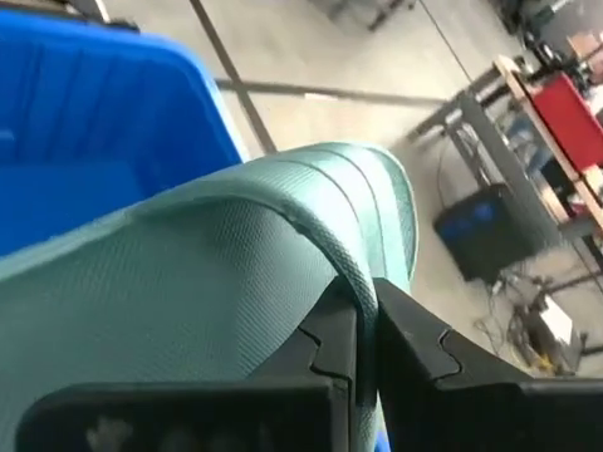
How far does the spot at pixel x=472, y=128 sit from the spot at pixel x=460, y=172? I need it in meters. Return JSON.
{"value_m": 0.61}
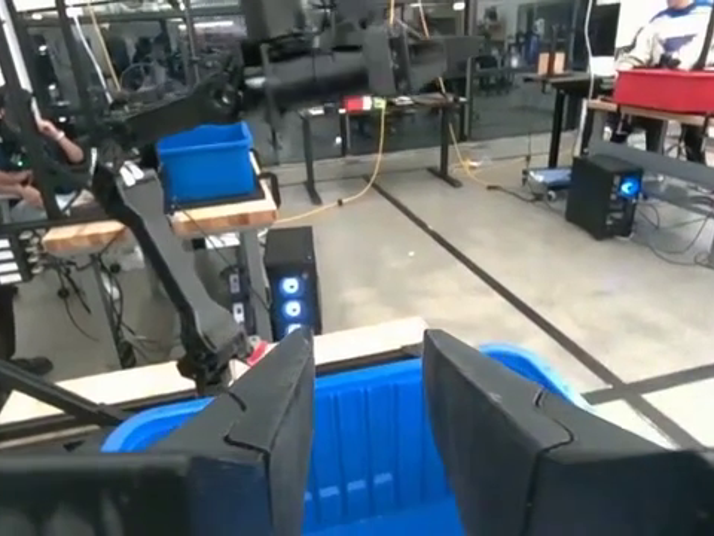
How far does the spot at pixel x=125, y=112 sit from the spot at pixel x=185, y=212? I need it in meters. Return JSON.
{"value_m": 1.12}
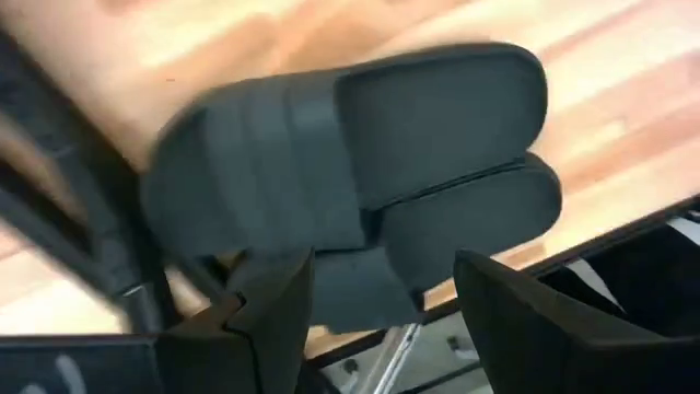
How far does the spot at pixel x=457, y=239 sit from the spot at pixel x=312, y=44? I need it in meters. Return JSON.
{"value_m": 0.17}
